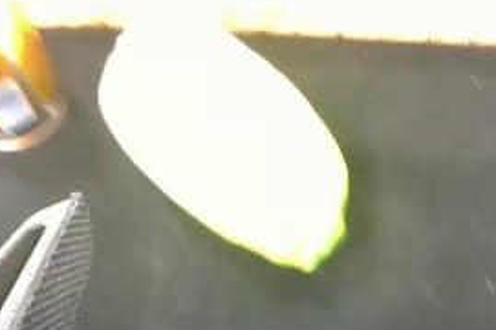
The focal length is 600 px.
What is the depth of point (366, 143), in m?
0.365
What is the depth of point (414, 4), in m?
0.378
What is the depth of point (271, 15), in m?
0.399
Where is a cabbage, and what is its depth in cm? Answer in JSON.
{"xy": [220, 134], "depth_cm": 30.1}
